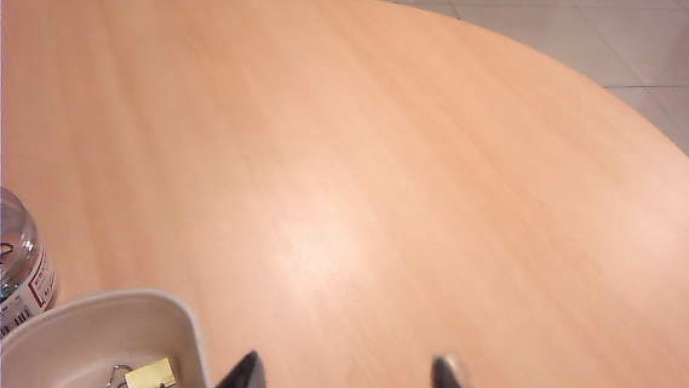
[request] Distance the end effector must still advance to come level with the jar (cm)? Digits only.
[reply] 18.4
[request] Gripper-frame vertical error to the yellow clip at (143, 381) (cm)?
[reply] 21.0 down
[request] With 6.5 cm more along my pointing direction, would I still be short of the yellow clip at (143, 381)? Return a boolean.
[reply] True
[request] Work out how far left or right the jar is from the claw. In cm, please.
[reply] 22.1 to the left
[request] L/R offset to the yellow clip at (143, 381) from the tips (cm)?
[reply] 14.5 to the left
